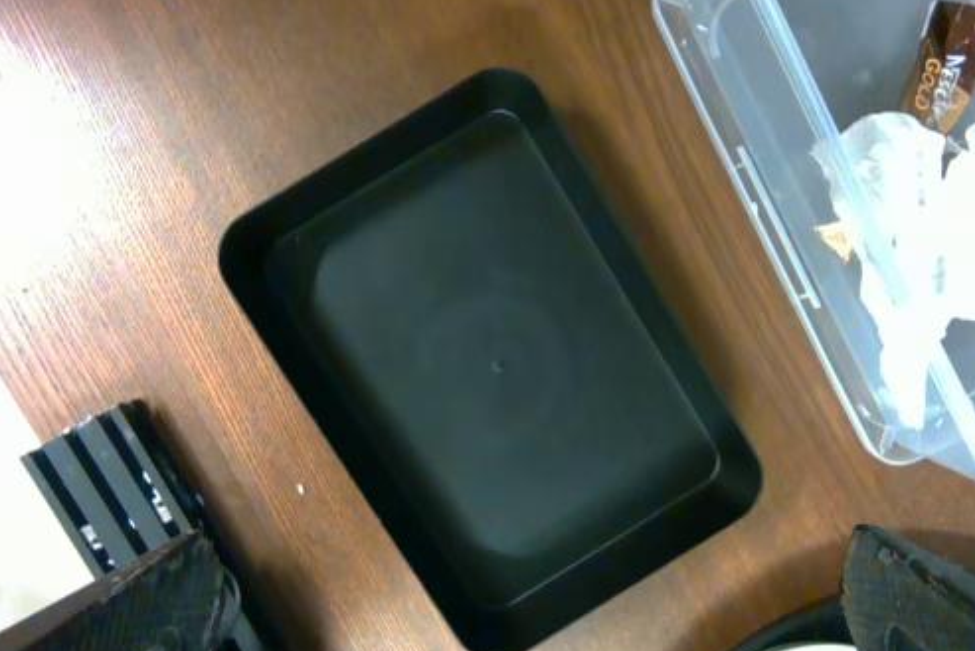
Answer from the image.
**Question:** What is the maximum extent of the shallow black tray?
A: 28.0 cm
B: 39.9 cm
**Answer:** A: 28.0 cm

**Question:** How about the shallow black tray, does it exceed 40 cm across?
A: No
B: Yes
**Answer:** A: No

